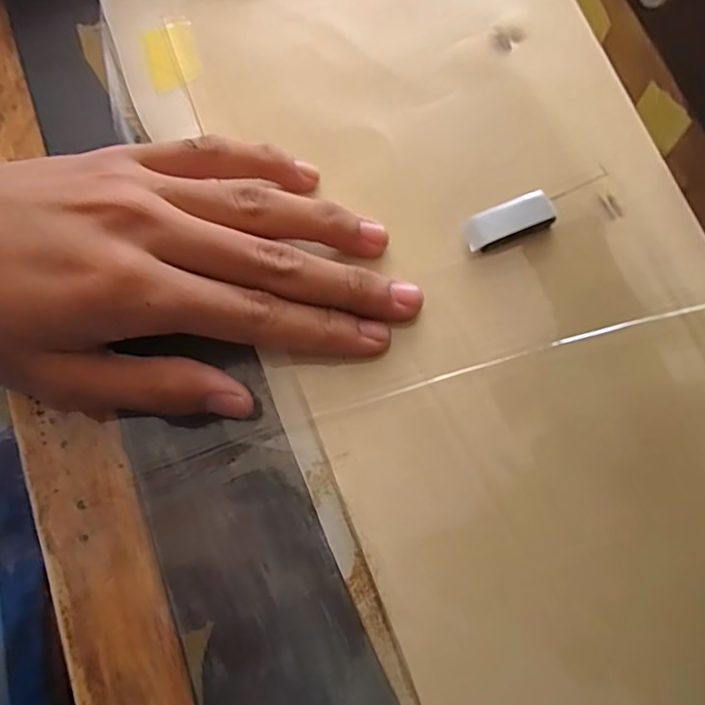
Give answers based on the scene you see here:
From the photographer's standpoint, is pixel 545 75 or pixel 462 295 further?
pixel 545 75

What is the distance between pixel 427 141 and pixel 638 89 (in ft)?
0.239

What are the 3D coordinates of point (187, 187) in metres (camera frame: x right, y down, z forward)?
(-0.054, -0.054, 0.181)

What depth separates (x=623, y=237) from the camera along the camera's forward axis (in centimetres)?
20.1

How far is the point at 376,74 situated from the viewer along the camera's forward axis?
0.721 ft

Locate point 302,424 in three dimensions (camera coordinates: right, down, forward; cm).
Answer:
(-1.7, 2.4, 18.6)

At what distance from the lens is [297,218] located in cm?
18.7

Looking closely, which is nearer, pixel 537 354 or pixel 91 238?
pixel 91 238

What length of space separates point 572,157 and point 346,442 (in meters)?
0.137

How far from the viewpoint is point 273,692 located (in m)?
0.166

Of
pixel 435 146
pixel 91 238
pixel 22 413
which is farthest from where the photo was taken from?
pixel 435 146

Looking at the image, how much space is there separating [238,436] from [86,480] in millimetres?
54

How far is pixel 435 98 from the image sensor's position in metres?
0.218

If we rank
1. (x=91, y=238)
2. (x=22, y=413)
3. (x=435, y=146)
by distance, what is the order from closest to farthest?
(x=91, y=238), (x=22, y=413), (x=435, y=146)

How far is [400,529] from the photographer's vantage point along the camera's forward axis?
0.176 meters

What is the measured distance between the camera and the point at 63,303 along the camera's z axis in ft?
0.523

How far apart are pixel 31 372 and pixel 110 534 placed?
0.059 meters

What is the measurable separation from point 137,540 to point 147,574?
1.1 cm

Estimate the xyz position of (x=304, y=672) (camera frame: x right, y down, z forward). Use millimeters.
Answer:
(-15, 97, 167)

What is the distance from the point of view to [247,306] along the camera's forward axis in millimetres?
173

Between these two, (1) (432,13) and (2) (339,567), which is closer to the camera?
(2) (339,567)

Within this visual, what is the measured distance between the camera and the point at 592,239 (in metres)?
0.201

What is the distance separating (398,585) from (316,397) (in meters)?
0.065
